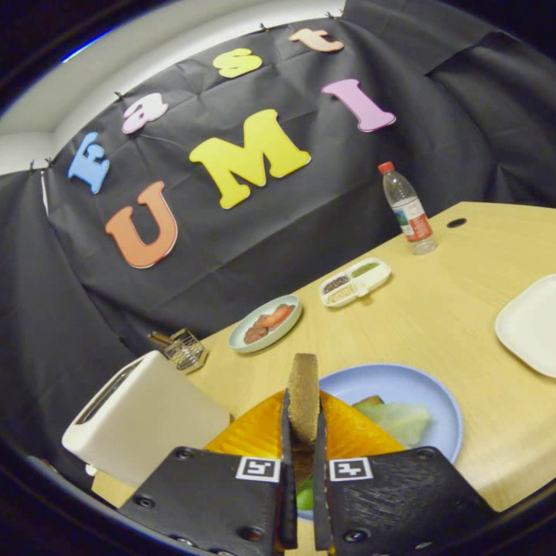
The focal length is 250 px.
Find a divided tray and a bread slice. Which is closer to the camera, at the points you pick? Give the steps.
Divided tray: at (379, 270), depth ≈ 55.9 cm
Bread slice: at (303, 395), depth ≈ 11.8 cm
Compare the depths: 11.8 < 55.9
Closer to the camera: bread slice
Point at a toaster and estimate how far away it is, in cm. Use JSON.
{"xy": [144, 422], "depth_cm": 15.9}
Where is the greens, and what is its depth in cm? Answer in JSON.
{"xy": [400, 418], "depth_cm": 16.9}
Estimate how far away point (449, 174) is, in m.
0.751
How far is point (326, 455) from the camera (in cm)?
7.2
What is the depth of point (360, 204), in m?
0.796
